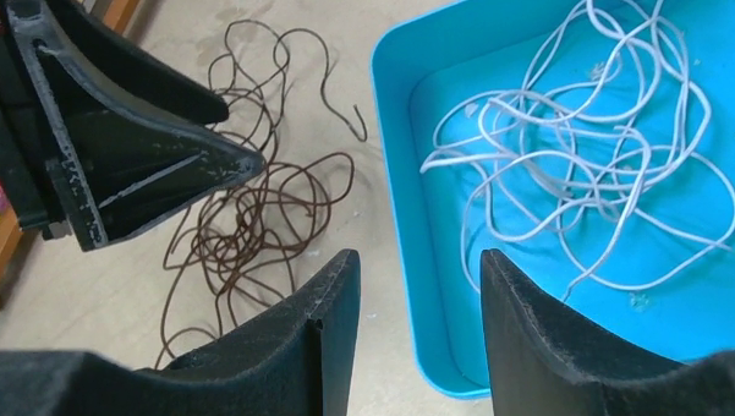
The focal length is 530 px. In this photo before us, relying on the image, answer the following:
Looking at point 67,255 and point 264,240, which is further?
point 67,255

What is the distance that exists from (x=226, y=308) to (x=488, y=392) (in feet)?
0.657

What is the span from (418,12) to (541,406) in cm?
31.0

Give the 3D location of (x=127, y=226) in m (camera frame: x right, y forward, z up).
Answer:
(-0.102, 0.240, -0.008)

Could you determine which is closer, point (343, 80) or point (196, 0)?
point (343, 80)

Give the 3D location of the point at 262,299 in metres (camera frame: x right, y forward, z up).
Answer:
(-0.065, 0.344, -0.057)

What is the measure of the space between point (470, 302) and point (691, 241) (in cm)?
11.3

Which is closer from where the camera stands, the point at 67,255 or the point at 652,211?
the point at 652,211

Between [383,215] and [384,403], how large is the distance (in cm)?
10.5

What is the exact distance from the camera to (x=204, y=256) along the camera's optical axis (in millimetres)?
372

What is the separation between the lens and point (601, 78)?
0.261 meters

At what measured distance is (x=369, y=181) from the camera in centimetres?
32.7

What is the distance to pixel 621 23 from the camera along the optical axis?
27.2cm

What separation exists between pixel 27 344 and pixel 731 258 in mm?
480

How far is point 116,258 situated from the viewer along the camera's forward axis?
41.1 cm

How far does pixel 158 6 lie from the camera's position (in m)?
0.457

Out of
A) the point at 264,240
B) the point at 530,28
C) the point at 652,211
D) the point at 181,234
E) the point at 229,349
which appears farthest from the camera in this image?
the point at 181,234

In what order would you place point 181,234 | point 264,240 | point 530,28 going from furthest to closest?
point 181,234 → point 264,240 → point 530,28

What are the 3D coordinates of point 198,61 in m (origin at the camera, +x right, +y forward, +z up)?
(-0.128, 0.421, 0.112)

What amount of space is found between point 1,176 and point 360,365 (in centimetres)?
18.9

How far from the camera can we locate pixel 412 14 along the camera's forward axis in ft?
1.118

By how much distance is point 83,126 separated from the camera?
0.682 ft

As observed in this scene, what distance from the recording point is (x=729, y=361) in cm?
3.1
